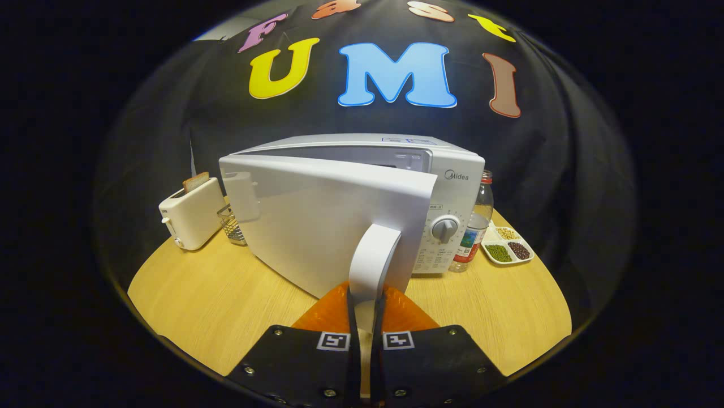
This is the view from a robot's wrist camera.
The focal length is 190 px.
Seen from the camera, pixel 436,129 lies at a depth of 47.6 cm.
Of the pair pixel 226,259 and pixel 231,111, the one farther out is pixel 231,111.
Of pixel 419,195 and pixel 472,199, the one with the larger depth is pixel 472,199.
